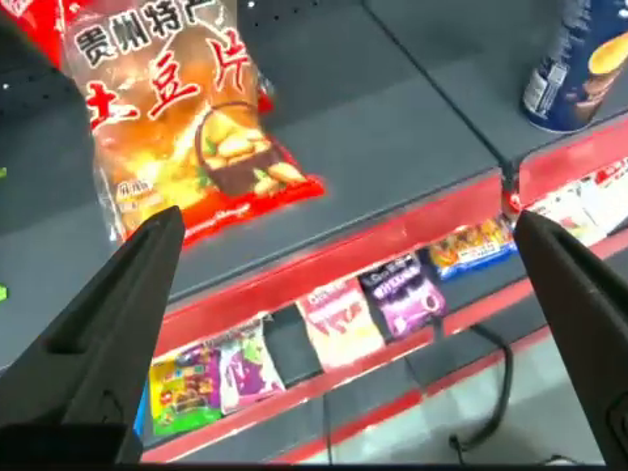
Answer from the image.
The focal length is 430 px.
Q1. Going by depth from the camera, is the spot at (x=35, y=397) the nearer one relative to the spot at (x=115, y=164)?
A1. Yes.

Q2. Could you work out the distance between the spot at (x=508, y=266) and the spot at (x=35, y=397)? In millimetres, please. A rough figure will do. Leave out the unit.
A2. 815

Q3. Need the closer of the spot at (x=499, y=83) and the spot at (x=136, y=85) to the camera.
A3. spot at (x=136, y=85)

